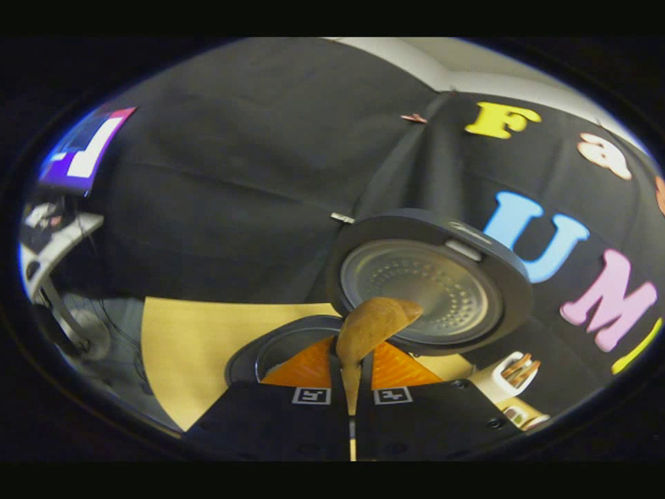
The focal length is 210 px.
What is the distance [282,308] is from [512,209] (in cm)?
84.3

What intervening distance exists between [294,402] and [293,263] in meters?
0.804

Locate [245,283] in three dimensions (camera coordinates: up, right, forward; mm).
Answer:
(-146, -345, 766)

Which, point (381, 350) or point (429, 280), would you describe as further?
point (429, 280)

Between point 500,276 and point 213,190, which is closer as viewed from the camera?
point 500,276

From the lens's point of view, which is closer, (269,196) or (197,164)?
(197,164)

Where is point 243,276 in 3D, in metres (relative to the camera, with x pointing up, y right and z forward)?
(-0.109, -0.345, 0.751)

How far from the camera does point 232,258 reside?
69.3 cm

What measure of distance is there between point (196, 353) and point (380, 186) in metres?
0.821

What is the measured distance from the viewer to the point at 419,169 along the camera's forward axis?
2.233 ft

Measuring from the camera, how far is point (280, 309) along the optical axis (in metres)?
0.542

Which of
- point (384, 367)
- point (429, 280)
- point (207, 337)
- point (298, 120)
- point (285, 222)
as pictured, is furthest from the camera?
point (285, 222)

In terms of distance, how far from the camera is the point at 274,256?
79.0cm

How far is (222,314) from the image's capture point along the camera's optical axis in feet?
1.385

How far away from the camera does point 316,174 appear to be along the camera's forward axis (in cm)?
74.3

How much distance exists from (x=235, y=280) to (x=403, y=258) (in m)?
0.706

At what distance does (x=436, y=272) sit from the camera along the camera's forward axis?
183mm

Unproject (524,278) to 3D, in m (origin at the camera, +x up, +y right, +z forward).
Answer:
(-0.020, 0.140, 0.101)

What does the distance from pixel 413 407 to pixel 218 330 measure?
0.448m

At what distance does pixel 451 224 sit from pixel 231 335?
1.501 feet

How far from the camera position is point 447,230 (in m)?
0.141

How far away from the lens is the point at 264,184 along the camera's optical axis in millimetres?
665

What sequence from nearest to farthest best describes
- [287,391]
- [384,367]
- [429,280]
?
1. [287,391]
2. [384,367]
3. [429,280]
